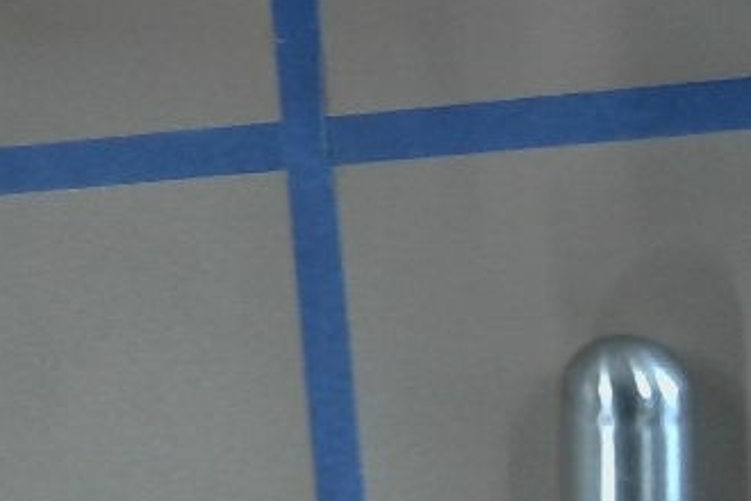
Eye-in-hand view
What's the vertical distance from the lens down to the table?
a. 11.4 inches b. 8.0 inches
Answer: b
